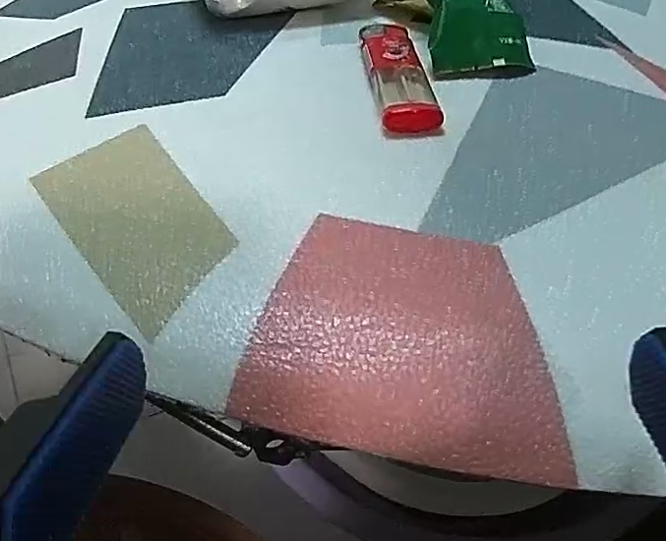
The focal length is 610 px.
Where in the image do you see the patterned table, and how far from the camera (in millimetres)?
x=390, y=328, 155 mm
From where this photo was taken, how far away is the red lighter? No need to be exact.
approximately 231 mm
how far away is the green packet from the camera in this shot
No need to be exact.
approximately 247 mm
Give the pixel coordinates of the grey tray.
I can't spot any grey tray.
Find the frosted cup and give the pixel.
I don't see any frosted cup in this image.
